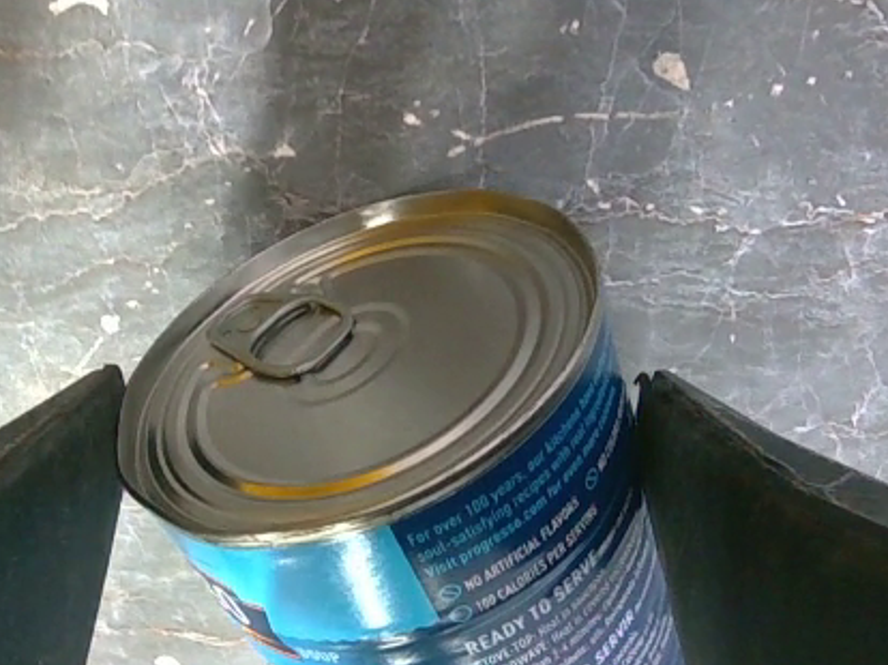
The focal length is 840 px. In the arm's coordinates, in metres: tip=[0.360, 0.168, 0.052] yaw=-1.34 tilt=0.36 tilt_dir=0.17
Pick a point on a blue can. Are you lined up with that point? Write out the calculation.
Blue can: pixel (378, 432)
Spot straight below the gripper: (384, 399)
Offset right in the picture ≈ -0.001 m
Offset up in the picture ≈ 0.013 m (as if seen from straight overhead; perspective puts the point's pixel below the landing spot)
Picture right, in the arm's axes = (cos(yaw), sin(yaw)) = (cos(-1.34), sin(-1.34)) = (0.229, -0.973)
Picture up, in the arm's axes = (-sin(yaw), cos(yaw)) = (0.973, 0.229)
Move = offset right × picture right + offset up × picture up = -0.001 × (0.229, -0.973) + 0.013 × (0.973, 0.229) = (0.012, 0.004) m
New position = tip + move = (0.360, 0.168) + (0.012, 0.004) = (0.372, 0.172) m
Length of the move = √(0.012² + 0.004²) = 0.013 m
Lined up (within 0.02 m)? 0.013 < 0.02, so yes
